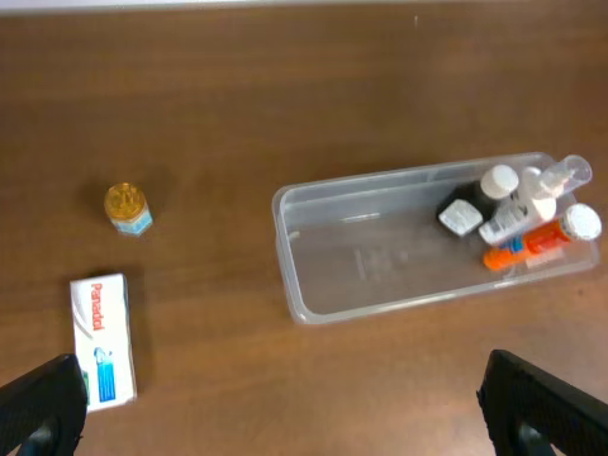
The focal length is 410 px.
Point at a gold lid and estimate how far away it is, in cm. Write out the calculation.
Location: (124, 203)
Edges: (105, 202), (145, 202)
Size in pixels = 145 − 105 = 40 px
True size ≈ 3.9 cm
Depth = focal length × true size / size in pixels = 410 × 3.9 / 40 = 40.0 cm
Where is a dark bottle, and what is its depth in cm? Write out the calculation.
Location: (468, 208)
Edges: (469, 184), (491, 218)
Size in pixels = √((491 − 469)² + (218 − 184)²) = 40 px
True size ≈ 4.4 cm
Depth = focal length × true size / size in pixels = 410 × 4.4 / 40 = 45.1 cm
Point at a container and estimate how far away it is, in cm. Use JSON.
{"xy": [371, 257], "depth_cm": 48.6}
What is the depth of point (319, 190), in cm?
40.7
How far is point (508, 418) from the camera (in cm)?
8.4
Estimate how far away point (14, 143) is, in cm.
48.2
